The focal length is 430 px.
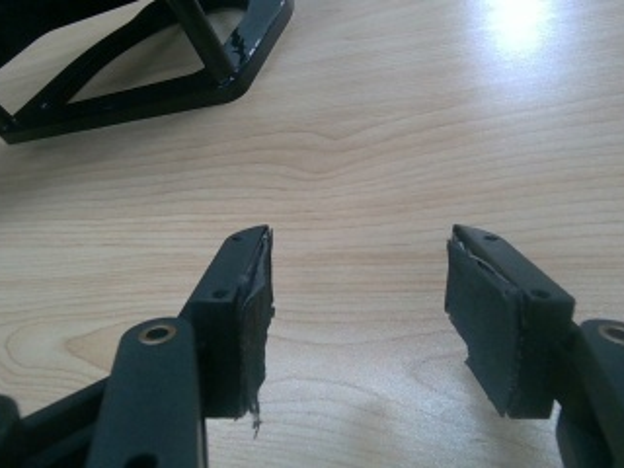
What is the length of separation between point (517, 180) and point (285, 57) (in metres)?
0.201

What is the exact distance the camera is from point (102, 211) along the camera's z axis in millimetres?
255

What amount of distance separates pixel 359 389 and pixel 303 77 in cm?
20.8

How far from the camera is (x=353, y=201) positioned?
0.604 ft

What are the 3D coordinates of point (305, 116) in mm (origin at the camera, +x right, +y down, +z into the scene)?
(-4, -68, 243)

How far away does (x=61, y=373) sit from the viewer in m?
0.180

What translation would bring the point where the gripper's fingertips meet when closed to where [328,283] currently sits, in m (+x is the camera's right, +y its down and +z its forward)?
(-0.006, 0.012, 0.049)

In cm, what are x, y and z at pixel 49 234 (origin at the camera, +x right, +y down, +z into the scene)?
(-15.8, 0.1, 25.9)

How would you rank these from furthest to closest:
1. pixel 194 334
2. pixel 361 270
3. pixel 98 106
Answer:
pixel 98 106 > pixel 361 270 > pixel 194 334

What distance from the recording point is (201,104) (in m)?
0.296

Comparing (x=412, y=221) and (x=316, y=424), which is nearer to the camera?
(x=316, y=424)

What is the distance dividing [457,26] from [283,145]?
0.128 m

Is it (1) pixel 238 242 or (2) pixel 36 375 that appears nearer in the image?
(1) pixel 238 242

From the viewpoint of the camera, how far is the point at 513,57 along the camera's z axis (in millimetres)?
210

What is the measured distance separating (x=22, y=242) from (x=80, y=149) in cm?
9.5

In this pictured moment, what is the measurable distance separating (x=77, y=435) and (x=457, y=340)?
10.4cm

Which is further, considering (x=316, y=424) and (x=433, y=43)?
(x=433, y=43)

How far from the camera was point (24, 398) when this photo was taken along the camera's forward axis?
0.179 m

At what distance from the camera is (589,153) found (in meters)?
0.156

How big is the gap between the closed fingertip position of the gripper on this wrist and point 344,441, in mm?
55

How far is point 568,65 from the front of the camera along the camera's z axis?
0.630 feet

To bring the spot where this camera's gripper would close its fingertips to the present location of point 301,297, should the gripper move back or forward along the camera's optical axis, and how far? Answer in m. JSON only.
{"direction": "forward", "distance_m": 0.050}

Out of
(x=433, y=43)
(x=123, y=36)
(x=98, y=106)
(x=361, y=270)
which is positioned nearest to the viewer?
(x=361, y=270)

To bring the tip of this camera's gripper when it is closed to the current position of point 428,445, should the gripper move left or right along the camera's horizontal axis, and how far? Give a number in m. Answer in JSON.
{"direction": "right", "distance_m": 0.019}

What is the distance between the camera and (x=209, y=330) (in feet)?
0.239

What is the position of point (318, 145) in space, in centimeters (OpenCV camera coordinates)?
(0.4, -4.6, 22.0)

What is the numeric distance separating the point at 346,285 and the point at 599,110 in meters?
0.126
